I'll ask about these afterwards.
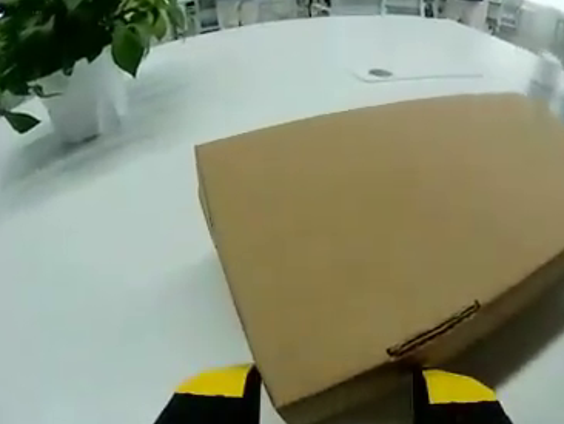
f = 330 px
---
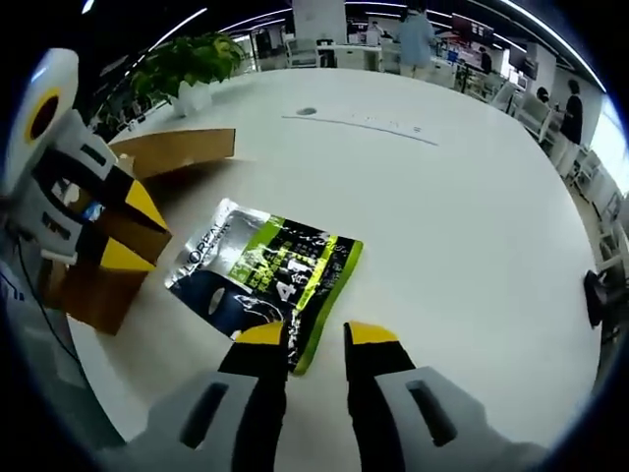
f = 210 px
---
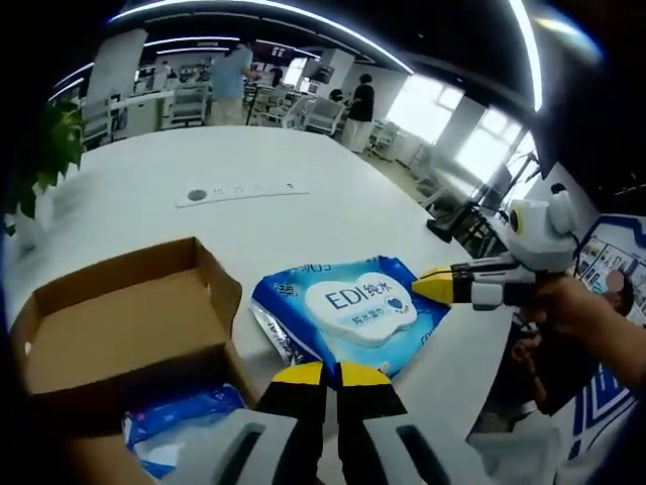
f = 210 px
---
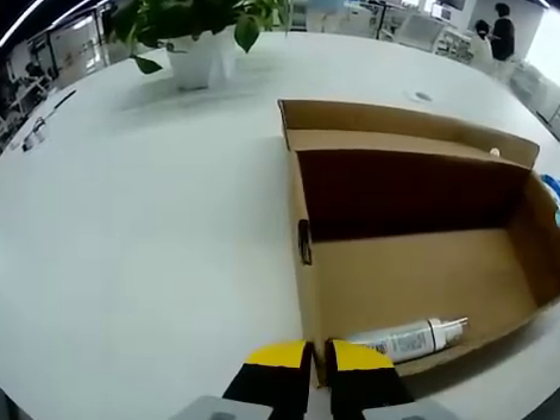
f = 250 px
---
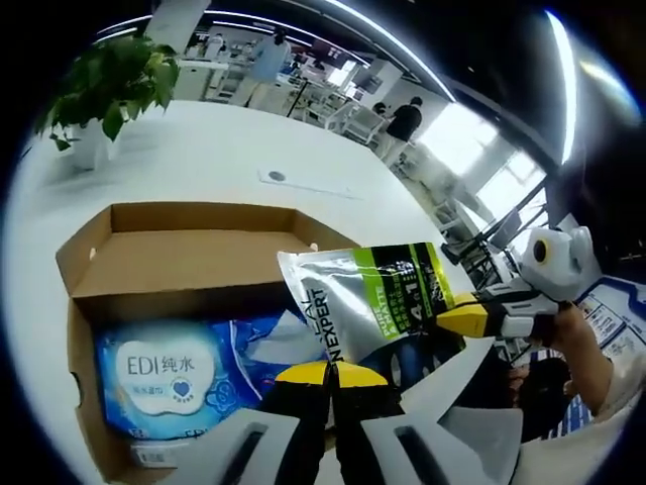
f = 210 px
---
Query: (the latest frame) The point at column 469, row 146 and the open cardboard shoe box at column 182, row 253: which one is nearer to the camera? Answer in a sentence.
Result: Of the point at column 469, row 146 and the open cardboard shoe box at column 182, row 253, the lower depth value goes to the open cardboard shoe box at column 182, row 253.
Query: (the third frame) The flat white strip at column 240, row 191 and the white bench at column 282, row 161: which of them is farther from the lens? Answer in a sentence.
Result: As for the flat white strip at column 240, row 191 and the white bench at column 282, row 161, the farther away is the white bench.
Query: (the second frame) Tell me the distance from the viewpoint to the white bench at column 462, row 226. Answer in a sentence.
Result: Along the camera's viewing axis, the white bench at column 462, row 226 is 0.180 m out.
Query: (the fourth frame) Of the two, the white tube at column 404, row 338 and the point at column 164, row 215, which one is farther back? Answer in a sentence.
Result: Measured from the camera, the farther of the white tube at column 404, row 338 and the point at column 164, row 215 is the point at column 164, row 215.
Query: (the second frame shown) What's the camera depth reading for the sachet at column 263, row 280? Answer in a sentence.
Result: The sachet at column 263, row 280 has a depth from the camera of 0.163 m.
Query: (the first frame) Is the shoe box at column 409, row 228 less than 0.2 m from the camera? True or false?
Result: true
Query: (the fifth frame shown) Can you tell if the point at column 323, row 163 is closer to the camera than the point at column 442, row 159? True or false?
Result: true
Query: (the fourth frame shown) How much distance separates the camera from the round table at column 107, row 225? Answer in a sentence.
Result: The scene depth at the round table at column 107, row 225 is 0.260 m.
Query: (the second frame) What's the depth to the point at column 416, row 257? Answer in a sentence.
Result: The z-distance from the camera to the point at column 416, row 257 is 0.167 m.
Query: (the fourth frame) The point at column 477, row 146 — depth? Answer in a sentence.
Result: The point at column 477, row 146 is at a depth of 0.283 m.
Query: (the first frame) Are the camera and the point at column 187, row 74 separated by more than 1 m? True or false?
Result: false
